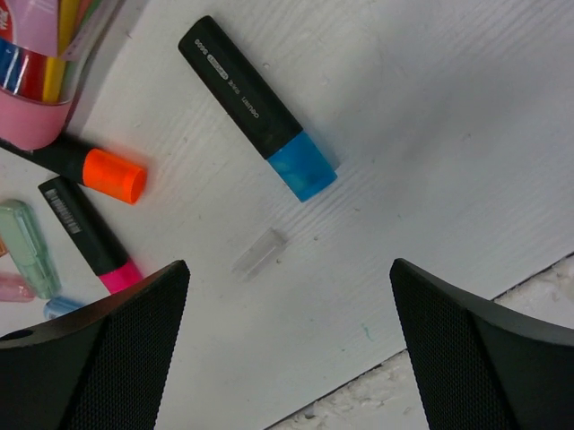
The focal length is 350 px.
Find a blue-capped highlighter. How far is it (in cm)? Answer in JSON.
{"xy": [260, 112], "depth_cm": 18.1}
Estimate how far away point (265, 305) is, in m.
0.260
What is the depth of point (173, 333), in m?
0.132
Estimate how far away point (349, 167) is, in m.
0.202
